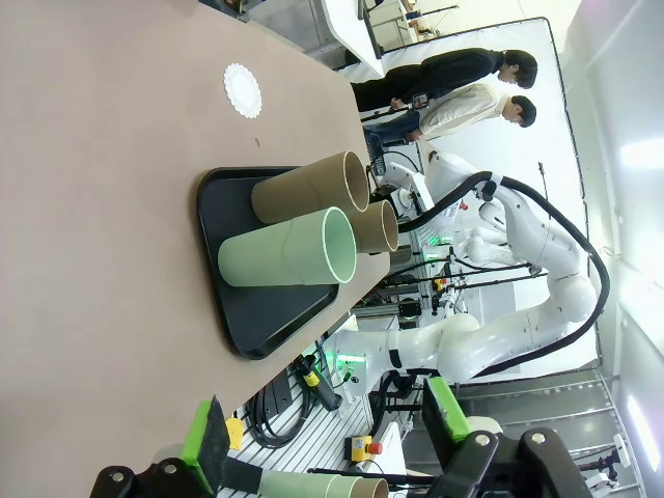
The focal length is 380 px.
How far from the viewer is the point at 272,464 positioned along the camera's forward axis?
706 millimetres

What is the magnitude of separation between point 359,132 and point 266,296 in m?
0.652

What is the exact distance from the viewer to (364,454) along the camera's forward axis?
3.191 ft

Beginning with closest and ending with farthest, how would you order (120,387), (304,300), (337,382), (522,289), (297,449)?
(120,387) < (304,300) < (297,449) < (337,382) < (522,289)

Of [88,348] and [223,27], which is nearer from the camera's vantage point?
[88,348]

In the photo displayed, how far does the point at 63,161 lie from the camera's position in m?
0.275

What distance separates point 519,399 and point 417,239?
8.243 feet

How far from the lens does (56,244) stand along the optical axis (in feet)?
0.872

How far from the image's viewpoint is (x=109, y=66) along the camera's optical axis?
321 millimetres

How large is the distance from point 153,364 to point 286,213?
27.3 centimetres

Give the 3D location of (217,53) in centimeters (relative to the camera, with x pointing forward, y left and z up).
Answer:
(48.9, 17.1, 30.0)

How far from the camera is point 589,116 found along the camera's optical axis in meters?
2.673

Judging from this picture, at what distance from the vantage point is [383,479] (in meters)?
0.597

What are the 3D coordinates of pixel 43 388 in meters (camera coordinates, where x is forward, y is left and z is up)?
(0.233, 0.240, -0.111)

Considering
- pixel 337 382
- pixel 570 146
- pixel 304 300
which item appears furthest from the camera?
pixel 570 146

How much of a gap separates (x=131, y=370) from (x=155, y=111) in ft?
0.935

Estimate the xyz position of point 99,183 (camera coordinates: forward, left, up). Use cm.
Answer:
(31.2, 22.5, 6.9)

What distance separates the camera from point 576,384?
325.2 cm

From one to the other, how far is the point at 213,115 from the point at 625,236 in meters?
3.525

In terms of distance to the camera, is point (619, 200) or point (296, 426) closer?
point (296, 426)

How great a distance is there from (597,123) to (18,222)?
12.570ft

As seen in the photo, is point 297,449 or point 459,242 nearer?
point 297,449

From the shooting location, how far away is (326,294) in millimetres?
705
